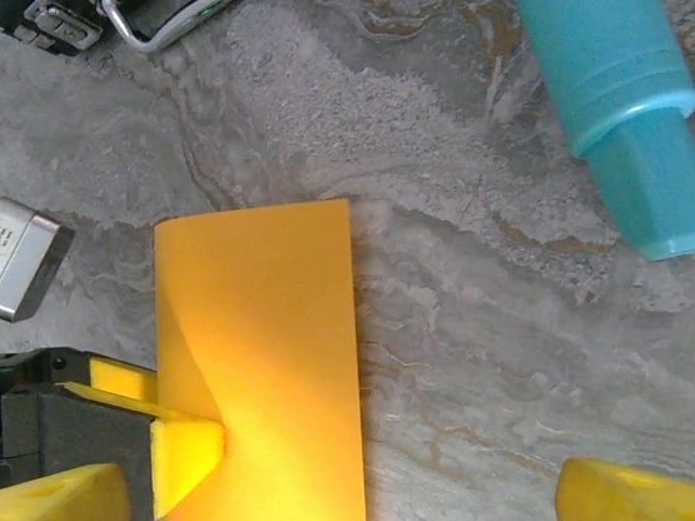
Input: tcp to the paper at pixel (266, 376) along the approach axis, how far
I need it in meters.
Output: 0.104 meters
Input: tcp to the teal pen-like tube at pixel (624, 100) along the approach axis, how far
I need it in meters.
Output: 0.063 meters
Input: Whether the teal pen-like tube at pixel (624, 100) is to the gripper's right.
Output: yes
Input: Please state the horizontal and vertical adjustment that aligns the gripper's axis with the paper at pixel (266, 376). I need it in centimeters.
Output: left by 3.1 centimeters, down by 4.5 centimeters
